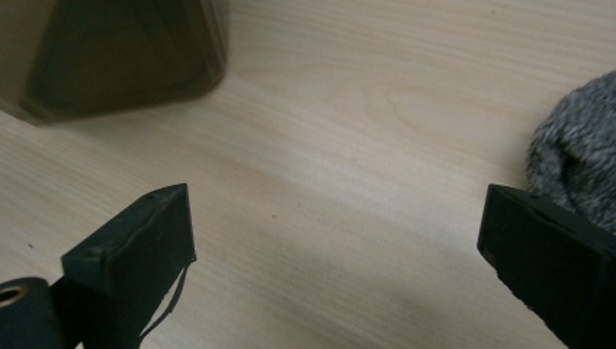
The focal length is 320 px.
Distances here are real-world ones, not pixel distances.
Query: Length of the straight line joining point [305, 240] and point [175, 298]?
Result: Around 6 centimetres, point to point.
Query: At what distance from the camera does point [237, 215] appear?
Result: 14 centimetres or so.
Query: Depth reading at point [175, 298]?
Result: Approximately 12 centimetres.
